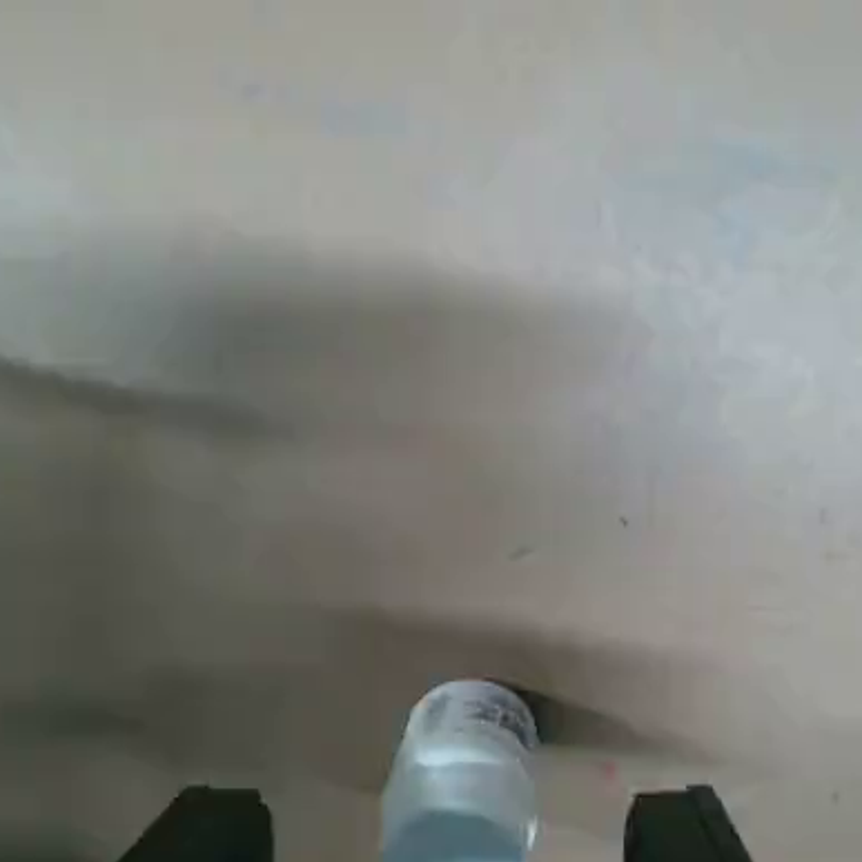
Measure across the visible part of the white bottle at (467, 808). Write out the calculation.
Physical span ≈ 3.1 cm
Edge pixels: (381, 806), (535, 810)
Span in pixels = √((535 - 381)² + (810 - 806)²) = 154 px
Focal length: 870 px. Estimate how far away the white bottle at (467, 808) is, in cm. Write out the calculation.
Distance from the camera = focal length × physical span / span in pixels = 870 × 3.1 / 154 = 17.5 cm
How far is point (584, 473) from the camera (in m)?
0.202
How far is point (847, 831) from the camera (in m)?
0.221
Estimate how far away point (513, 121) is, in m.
0.185
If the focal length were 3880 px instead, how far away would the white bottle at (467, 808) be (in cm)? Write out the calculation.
Distance from the camera = focal length × physical span / span in pixels = 3880 × 3.1 / 154 = 78.1 cm
